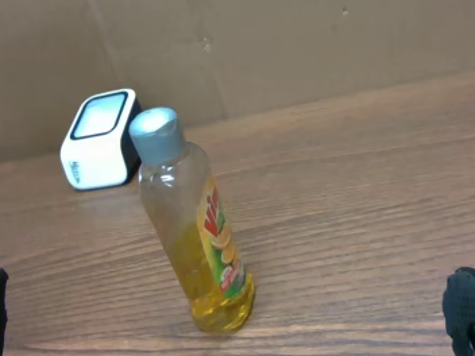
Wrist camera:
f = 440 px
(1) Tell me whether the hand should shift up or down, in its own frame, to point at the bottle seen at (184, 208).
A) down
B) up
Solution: A
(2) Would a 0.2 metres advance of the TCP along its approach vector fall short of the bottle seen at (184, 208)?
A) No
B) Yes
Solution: A
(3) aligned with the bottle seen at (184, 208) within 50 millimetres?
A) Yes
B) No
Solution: B
